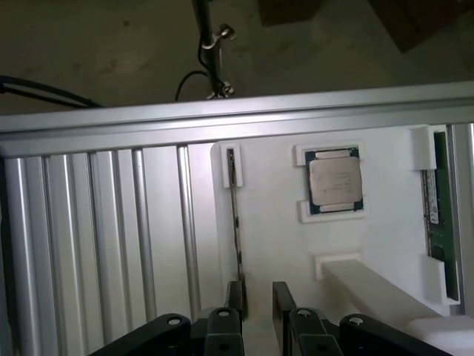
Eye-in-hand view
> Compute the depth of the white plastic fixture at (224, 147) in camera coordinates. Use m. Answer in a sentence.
The white plastic fixture at (224, 147) sits about 0.23 m away.
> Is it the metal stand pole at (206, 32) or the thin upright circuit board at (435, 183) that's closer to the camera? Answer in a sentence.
The thin upright circuit board is nearer.
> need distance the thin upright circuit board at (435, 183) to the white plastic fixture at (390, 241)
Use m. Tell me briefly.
Roughly 0.06 m.
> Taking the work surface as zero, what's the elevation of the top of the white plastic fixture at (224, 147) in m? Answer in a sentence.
Its top is 0.03 m up.
